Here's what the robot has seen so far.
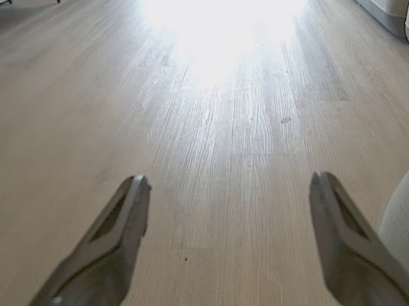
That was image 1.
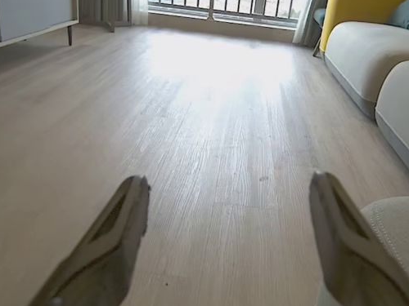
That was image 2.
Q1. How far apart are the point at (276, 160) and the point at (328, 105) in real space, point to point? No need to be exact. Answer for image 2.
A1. Around 746mm.

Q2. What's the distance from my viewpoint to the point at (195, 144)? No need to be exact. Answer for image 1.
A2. 1021mm, roughly.

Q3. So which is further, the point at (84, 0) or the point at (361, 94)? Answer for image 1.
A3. The point at (84, 0) is more distant.

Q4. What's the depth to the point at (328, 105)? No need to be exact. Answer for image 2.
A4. About 1982mm.

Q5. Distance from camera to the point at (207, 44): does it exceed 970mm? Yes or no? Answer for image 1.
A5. yes

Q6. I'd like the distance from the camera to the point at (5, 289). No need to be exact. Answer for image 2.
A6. That's 809mm.

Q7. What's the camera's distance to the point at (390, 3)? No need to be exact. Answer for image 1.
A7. 1509mm or so.

